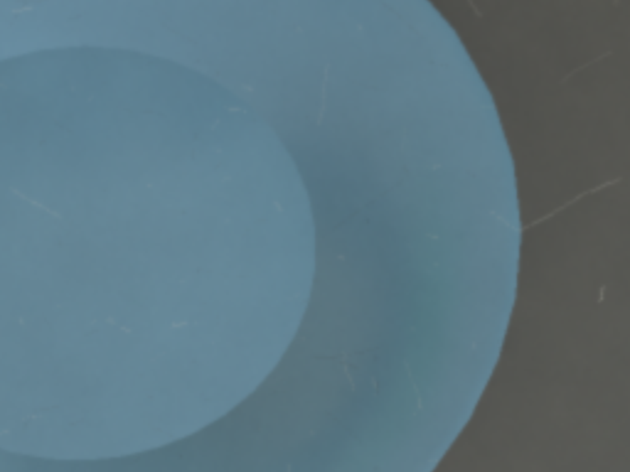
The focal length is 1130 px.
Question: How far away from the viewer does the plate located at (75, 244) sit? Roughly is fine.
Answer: 22 centimetres.

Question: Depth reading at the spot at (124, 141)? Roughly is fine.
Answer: 21 centimetres.

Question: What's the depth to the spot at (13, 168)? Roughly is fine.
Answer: 21 centimetres.

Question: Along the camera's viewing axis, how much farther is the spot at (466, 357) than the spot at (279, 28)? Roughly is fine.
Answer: 3 centimetres.

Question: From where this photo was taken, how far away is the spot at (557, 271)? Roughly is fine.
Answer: 25 centimetres.

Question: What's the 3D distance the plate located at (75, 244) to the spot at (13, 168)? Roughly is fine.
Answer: 2 centimetres.

